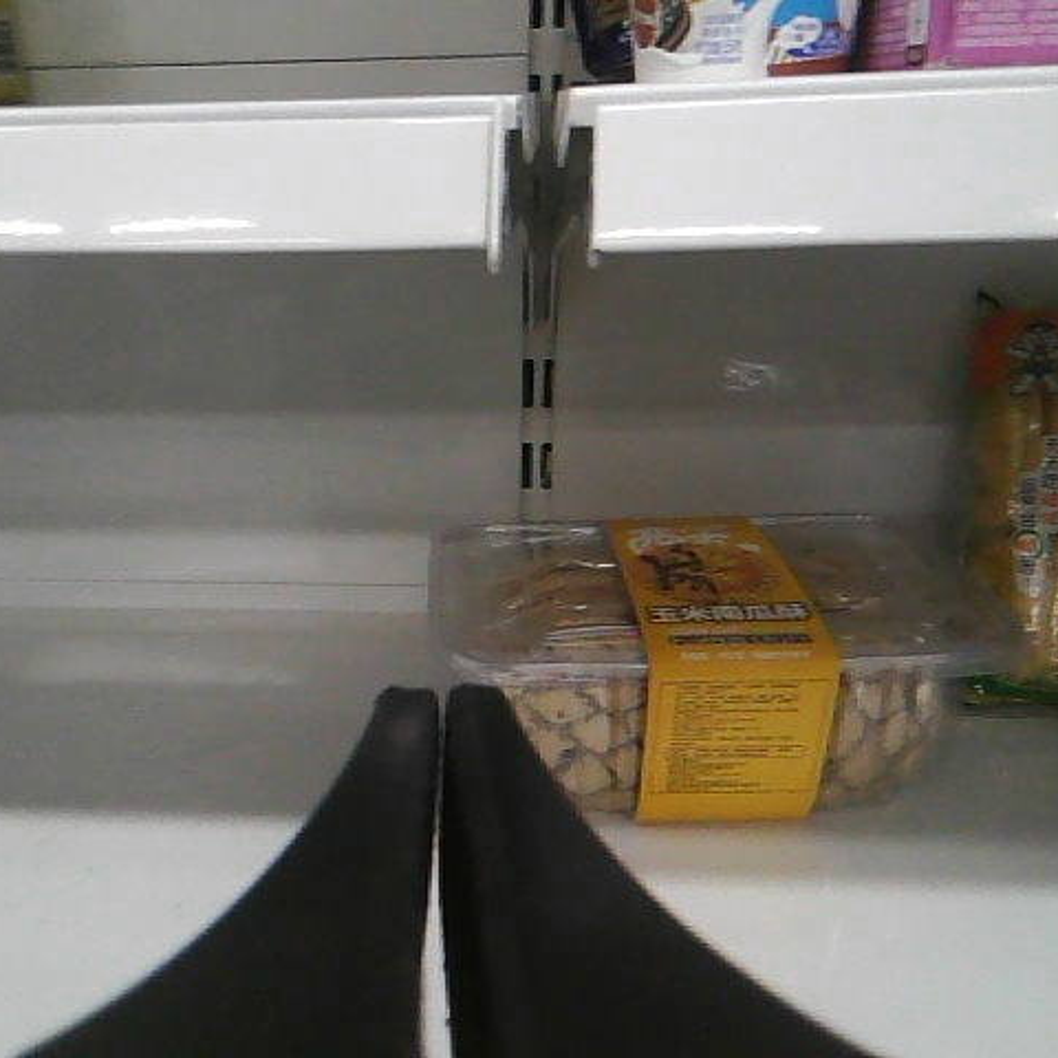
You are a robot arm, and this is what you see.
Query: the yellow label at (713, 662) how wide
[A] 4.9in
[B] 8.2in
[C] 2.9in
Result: C
